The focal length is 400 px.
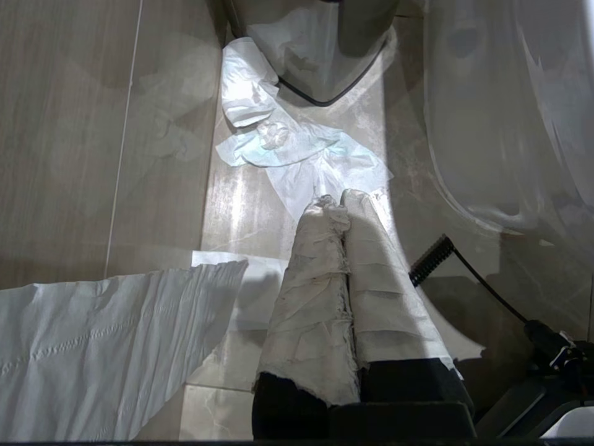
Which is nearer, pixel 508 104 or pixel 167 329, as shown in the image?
pixel 167 329

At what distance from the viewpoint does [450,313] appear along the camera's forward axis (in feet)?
2.13

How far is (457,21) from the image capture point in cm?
58.1

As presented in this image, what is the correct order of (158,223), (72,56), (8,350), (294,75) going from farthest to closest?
(294,75) → (158,223) → (72,56) → (8,350)

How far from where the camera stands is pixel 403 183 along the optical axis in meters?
0.66

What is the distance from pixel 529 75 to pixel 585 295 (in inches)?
20.34

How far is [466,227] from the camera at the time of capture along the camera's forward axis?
656mm

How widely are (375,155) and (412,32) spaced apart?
0.22m

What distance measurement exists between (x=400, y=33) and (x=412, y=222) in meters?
0.32

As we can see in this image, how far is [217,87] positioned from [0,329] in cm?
59.2

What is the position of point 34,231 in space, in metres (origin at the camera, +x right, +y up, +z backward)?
(-0.178, -0.006, -0.273)

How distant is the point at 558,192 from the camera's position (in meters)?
0.30

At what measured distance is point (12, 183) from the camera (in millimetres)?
249

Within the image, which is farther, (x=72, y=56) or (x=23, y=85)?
(x=72, y=56)

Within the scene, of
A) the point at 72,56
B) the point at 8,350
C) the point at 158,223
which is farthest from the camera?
the point at 158,223

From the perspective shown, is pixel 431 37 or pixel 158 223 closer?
pixel 158 223

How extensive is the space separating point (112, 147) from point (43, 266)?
124 millimetres

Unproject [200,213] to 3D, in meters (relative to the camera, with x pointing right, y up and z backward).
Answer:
(-0.149, 0.015, -0.632)

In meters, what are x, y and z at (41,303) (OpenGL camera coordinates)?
(-0.085, -0.027, -0.133)

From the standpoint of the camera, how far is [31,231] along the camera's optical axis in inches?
10.63

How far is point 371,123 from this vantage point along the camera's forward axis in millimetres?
666

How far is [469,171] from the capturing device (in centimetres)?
59.7

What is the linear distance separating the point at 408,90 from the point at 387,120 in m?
0.06
